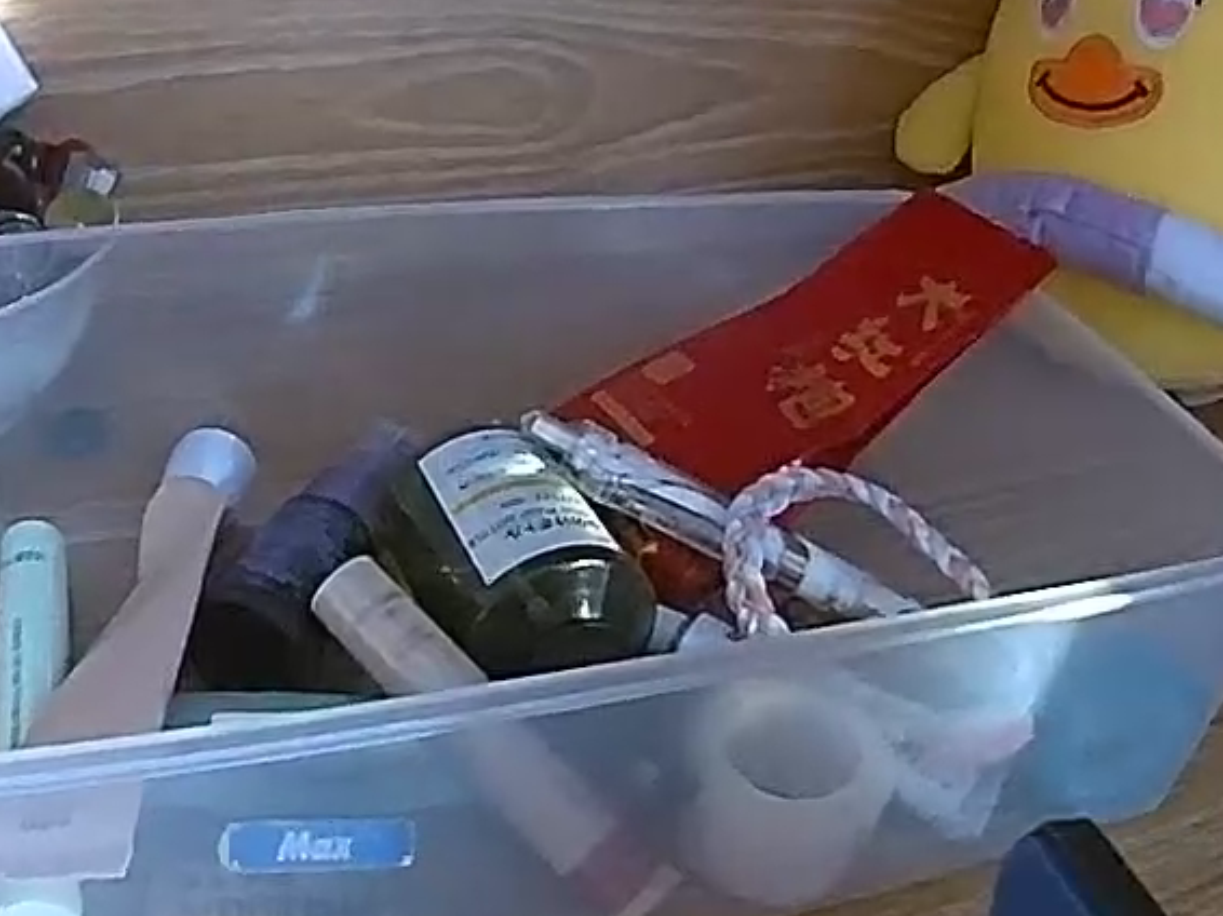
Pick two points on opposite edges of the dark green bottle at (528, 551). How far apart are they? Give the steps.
True size: about 3.7 cm
Edges: (440, 627), (586, 502)
Apparent size = sqrt((586 - 440)^2 + (627 - 502)^2) = 192 px
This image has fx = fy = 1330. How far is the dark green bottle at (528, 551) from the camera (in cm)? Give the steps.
Depth = focal length * true size / apparent size = 1330 * 3.7 / 192 = 25.6 cm
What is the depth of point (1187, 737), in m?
0.239
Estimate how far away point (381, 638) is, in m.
0.236
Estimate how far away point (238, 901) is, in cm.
17.9
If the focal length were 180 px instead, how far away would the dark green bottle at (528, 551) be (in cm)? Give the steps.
Depth = focal length * true size / apparent size = 180 * 3.7 / 192 = 3.5 cm
